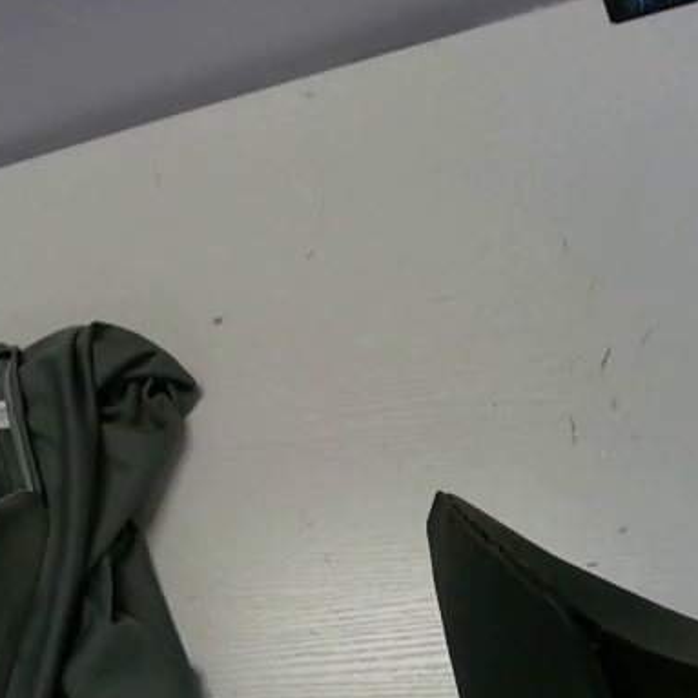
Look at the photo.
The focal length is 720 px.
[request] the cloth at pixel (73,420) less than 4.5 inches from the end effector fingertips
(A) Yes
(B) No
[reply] B
